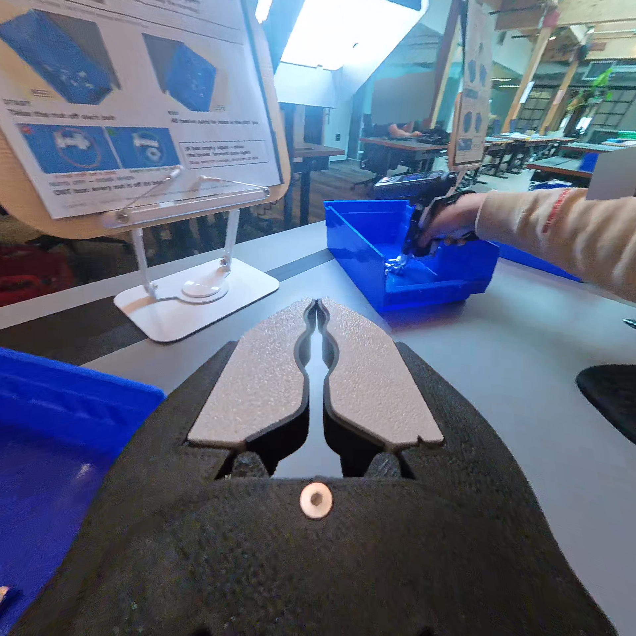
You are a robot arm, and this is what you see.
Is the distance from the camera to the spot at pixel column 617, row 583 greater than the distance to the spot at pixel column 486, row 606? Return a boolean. true
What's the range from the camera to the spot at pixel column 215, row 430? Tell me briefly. Maybe 66 mm.
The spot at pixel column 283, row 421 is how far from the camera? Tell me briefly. Depth: 68 mm.
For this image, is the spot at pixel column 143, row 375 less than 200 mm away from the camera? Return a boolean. false
